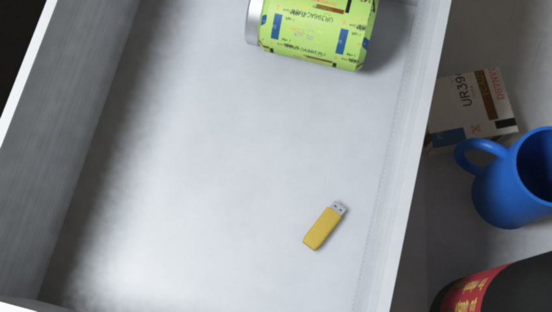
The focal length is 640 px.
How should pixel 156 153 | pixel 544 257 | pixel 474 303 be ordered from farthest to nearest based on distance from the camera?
1. pixel 156 153
2. pixel 474 303
3. pixel 544 257

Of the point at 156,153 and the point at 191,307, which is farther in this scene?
the point at 156,153

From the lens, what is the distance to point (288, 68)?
652 millimetres

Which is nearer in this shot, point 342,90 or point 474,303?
point 474,303

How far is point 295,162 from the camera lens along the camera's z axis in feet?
2.050

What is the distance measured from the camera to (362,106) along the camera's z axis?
25.22 inches

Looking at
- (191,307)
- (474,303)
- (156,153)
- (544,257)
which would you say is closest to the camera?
(544,257)

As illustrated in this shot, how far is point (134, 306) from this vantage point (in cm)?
58.8

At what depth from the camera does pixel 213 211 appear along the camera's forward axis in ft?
2.006

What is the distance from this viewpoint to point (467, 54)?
2.163 feet

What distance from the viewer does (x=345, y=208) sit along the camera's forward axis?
1.986 ft

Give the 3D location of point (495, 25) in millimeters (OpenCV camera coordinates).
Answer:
(230, -137, 668)

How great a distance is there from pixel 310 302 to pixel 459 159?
19.0 cm

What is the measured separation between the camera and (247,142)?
630 mm

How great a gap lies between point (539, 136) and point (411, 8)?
0.681 ft

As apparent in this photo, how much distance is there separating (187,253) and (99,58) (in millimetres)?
202

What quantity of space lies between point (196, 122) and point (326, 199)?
0.150 metres

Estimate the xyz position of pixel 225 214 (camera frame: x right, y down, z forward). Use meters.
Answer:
(-0.048, 0.057, 0.611)

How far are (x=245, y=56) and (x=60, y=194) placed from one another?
228mm

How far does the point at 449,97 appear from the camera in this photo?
61.6cm

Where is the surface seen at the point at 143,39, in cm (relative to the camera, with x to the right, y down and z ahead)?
(-13.8, -12.1, 66.0)

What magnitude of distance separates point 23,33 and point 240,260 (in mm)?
747

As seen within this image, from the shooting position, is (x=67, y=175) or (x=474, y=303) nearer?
(x=474, y=303)
